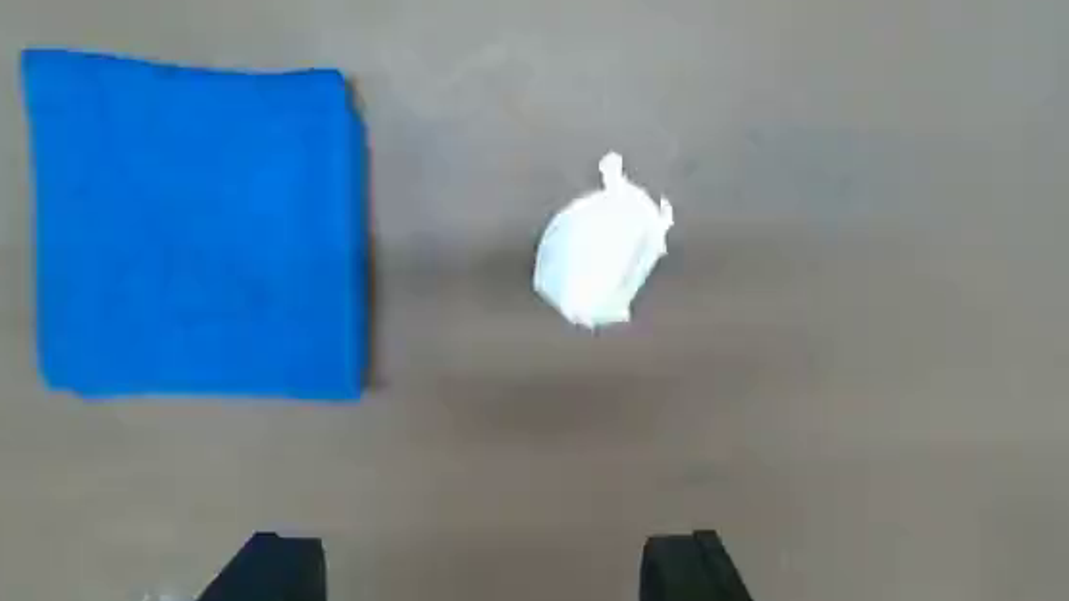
**Question:** For a two-finger grasp, how wide is the blue cloth at (195, 222), in cm?
**Answer:** 17.6

**Question:** the used tissue at (601, 249) how wide
Measure in cm.
**Answer:** 8.0

